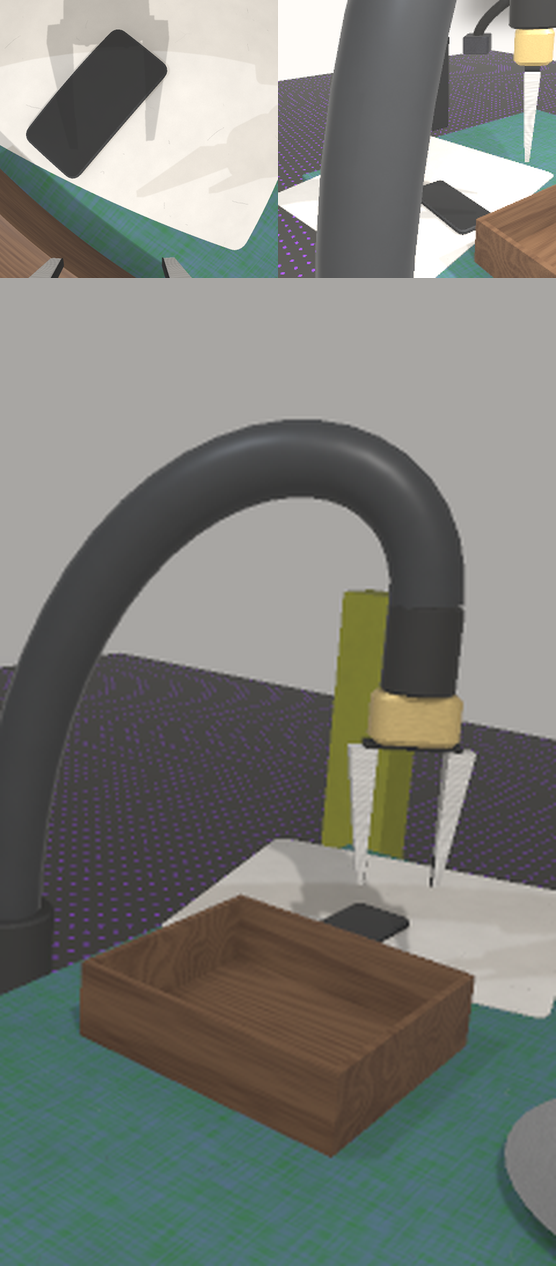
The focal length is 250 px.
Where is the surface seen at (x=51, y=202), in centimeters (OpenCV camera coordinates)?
(-8.7, 6.4, 23.3)

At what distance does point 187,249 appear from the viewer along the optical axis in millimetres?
240

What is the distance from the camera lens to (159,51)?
9.16 inches

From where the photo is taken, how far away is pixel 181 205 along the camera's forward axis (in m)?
0.237

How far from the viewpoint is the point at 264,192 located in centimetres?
24.1

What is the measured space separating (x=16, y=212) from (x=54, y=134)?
7.9cm

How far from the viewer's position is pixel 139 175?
0.235 metres

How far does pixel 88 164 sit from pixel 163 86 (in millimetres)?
103

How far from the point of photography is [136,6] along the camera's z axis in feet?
0.756

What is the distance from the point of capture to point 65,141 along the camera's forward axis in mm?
223

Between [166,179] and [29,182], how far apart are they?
137mm

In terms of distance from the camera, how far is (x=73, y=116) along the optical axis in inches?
8.75

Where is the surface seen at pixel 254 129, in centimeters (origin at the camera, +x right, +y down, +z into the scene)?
(12.0, -1.0, 23.9)

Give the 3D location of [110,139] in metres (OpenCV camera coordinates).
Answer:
(-0.026, 0.000, 0.233)

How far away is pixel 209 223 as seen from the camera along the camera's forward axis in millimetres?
239
